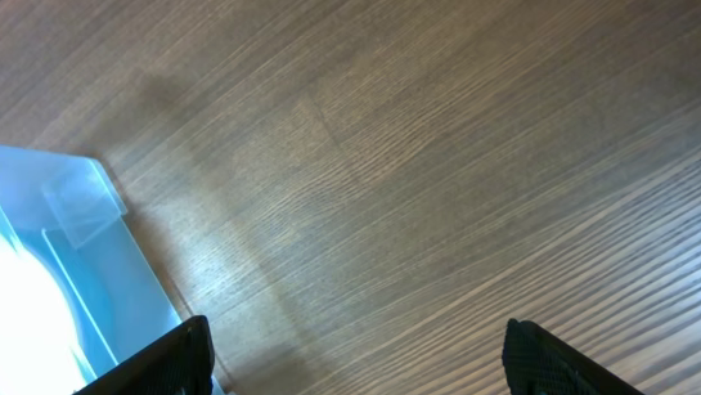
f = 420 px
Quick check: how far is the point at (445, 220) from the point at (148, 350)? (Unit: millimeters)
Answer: About 297 mm
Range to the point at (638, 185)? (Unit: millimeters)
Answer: About 310 mm
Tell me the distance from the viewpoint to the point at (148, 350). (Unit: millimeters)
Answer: About 74 mm
